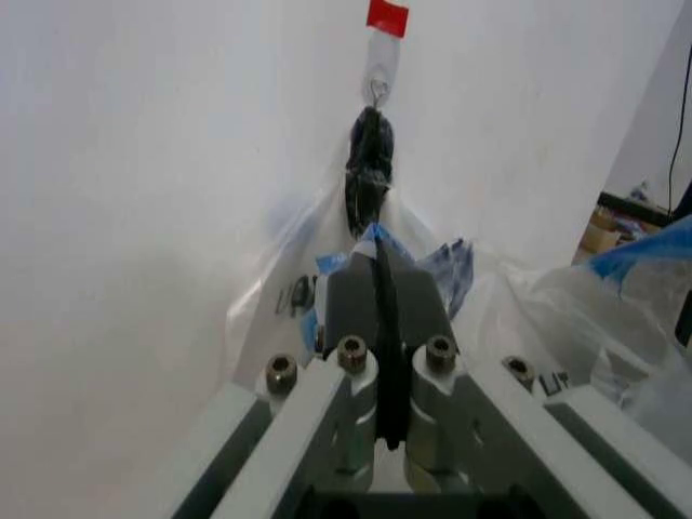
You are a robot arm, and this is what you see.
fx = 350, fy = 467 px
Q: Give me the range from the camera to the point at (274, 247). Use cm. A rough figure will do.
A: 42cm
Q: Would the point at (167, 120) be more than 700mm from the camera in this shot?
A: No
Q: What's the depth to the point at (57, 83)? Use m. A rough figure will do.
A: 0.31m
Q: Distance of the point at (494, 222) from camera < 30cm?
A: No
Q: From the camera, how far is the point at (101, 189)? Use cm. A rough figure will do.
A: 35cm
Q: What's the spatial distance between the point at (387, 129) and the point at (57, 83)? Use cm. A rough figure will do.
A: 33cm
